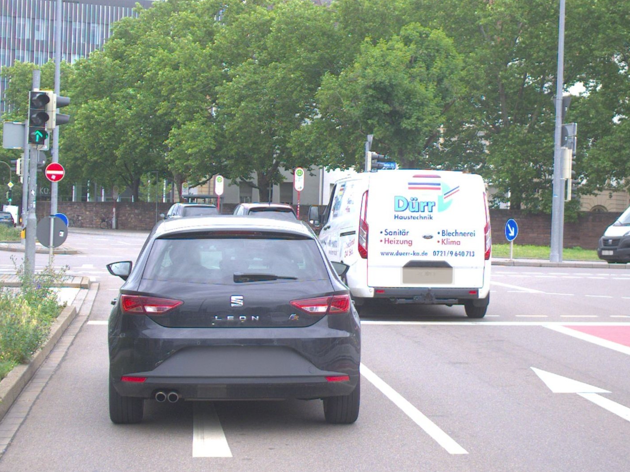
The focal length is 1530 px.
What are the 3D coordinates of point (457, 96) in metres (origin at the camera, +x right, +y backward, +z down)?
(7.04, -75.36, -6.85)

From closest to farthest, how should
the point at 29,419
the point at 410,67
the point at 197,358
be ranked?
the point at 197,358, the point at 29,419, the point at 410,67

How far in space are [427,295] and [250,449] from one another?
9.69m

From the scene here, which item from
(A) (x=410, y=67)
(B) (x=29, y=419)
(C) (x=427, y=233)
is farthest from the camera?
(A) (x=410, y=67)

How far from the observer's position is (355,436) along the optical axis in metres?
9.99

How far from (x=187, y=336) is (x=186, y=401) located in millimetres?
401

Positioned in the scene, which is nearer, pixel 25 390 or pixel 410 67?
pixel 25 390

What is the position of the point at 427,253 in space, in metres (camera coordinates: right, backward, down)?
(1.42, -19.35, 0.22)

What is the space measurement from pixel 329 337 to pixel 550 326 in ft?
36.3

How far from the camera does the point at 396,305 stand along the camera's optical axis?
20214mm

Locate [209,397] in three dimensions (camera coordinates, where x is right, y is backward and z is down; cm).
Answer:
(-65, -936, 98)

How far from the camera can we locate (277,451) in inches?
386

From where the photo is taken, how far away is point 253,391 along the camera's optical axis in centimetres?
943

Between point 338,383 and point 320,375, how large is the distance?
134 mm

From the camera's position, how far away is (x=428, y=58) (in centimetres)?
7527

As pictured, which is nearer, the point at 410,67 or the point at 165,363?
the point at 165,363

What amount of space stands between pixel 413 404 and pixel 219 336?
3185 millimetres

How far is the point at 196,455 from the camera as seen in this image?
9.70 metres

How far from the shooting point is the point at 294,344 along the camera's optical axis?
942cm

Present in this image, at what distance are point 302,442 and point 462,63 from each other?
66927mm

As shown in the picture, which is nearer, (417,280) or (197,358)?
(197,358)

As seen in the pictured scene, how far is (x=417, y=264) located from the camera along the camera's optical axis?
19.4 m

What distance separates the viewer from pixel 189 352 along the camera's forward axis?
31.0 ft
